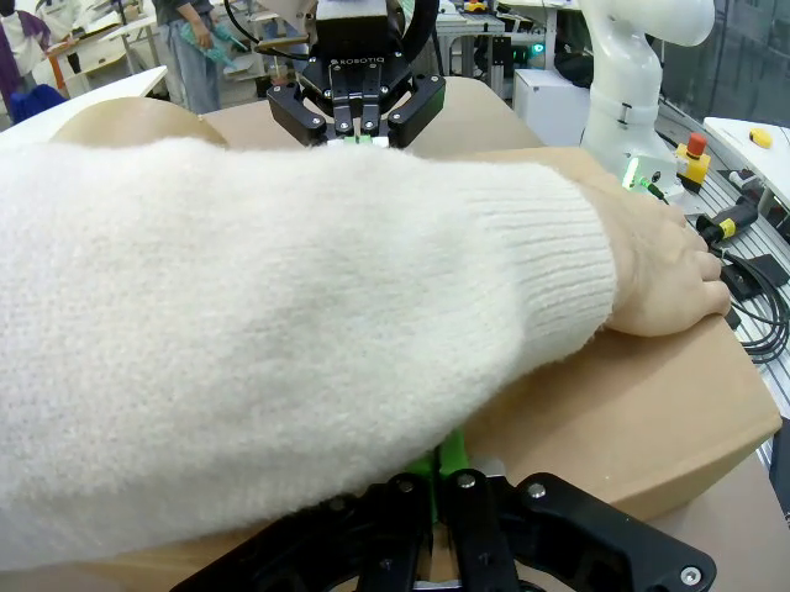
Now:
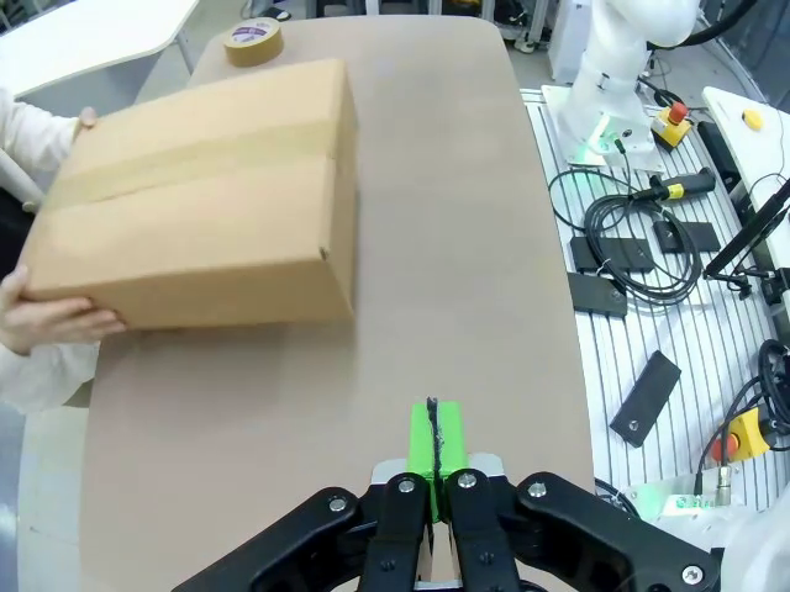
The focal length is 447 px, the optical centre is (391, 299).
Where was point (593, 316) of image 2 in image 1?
hidden
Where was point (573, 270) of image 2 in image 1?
hidden
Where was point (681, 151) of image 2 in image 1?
[708, 189]
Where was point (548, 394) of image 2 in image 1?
[740, 526]
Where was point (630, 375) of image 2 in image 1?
[762, 460]
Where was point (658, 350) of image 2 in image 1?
[783, 417]
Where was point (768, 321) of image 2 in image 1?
out of view
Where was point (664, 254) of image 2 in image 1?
[742, 303]
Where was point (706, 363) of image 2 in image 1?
out of view
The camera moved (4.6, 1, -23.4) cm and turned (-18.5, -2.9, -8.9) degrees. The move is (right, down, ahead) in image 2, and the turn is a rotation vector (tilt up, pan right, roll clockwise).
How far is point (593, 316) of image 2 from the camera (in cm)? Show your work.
Match in image 1: hidden, so can't triangulate
Depth by eye: about 65.9 cm
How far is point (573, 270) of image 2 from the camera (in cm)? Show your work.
Match in image 1: hidden, so can't triangulate
Depth by eye: about 69.0 cm
